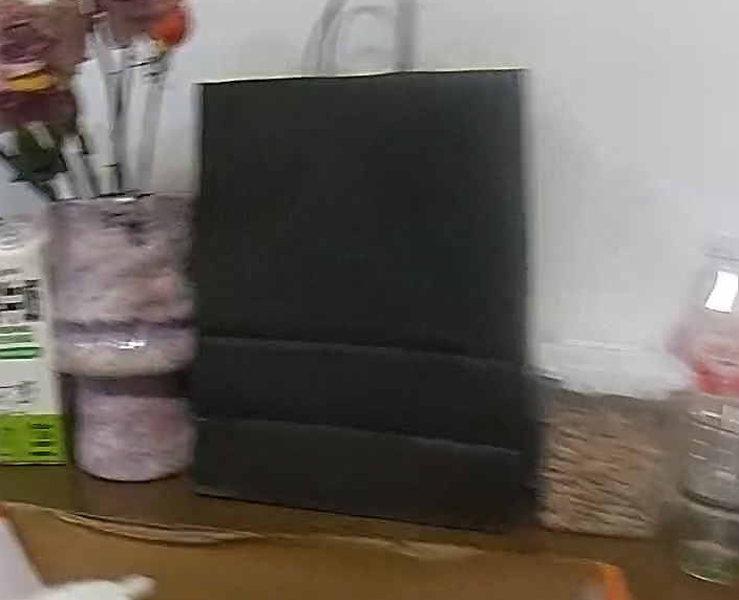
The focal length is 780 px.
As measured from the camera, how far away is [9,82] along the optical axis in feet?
1.63

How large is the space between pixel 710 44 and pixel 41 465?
0.70 metres

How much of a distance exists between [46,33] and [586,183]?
422mm

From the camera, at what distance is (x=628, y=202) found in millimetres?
621

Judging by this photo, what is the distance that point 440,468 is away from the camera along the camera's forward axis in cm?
55.9

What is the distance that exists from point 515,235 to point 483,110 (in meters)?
0.09

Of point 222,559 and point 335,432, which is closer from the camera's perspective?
point 222,559

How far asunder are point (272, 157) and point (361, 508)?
270mm

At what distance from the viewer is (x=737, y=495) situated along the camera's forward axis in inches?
19.80

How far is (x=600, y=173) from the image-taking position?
623mm

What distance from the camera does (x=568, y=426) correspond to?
0.54 metres

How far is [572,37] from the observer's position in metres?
0.61

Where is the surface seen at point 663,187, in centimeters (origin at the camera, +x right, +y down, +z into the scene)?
(24.3, -10.3, 61.2)

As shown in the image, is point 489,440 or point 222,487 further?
point 222,487

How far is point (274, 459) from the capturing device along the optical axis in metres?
0.59

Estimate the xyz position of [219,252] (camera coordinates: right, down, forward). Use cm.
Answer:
(-11.2, -3.8, 59.0)

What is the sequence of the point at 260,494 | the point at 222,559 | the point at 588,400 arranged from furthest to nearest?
the point at 260,494
the point at 588,400
the point at 222,559

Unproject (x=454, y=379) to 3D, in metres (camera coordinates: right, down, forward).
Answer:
(0.060, 0.054, 0.553)

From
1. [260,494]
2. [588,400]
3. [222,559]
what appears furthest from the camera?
[260,494]

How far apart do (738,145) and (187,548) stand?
0.53 m

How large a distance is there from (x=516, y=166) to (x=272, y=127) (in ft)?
0.59

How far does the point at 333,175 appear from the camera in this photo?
1.852ft

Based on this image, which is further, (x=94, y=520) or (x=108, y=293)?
(x=108, y=293)
